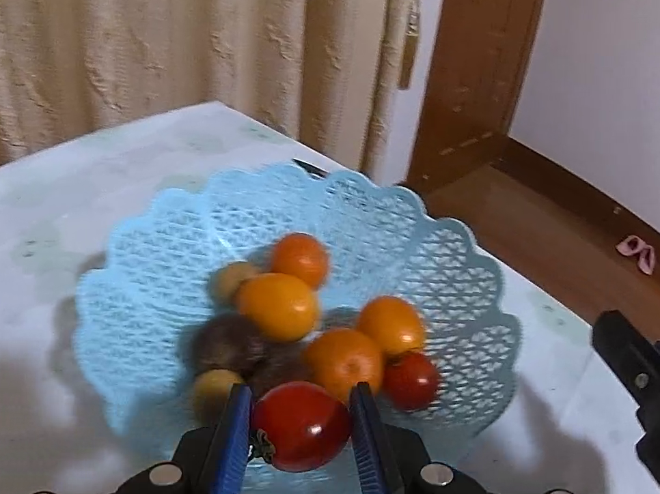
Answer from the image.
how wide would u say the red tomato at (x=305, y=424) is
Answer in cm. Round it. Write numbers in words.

Two centimetres.

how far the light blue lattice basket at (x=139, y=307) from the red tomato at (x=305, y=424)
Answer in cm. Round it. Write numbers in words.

Fourteen centimetres.

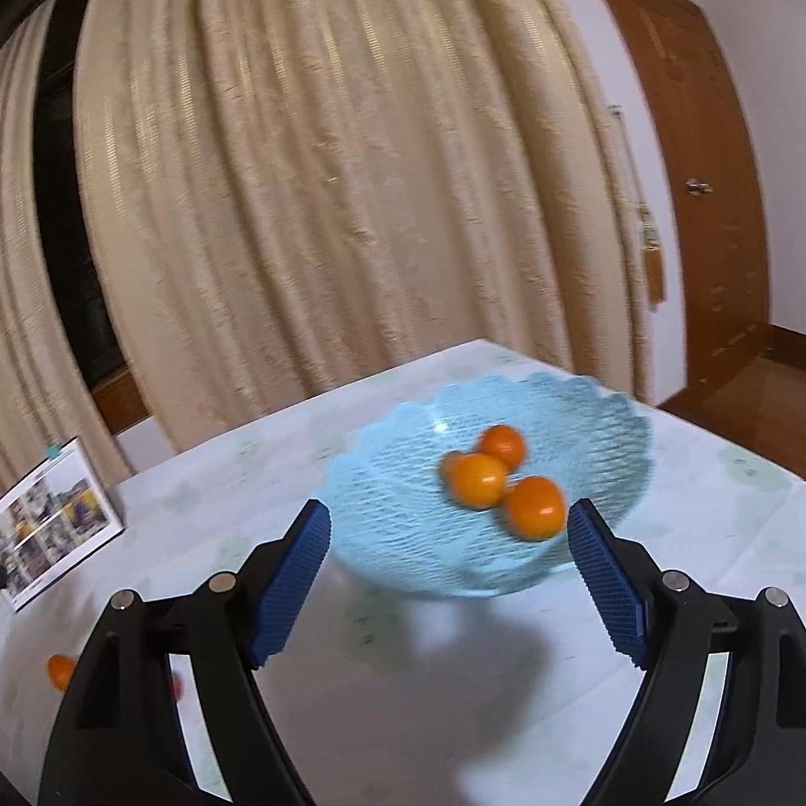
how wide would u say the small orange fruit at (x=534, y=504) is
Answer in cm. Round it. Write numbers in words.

Four centimetres.

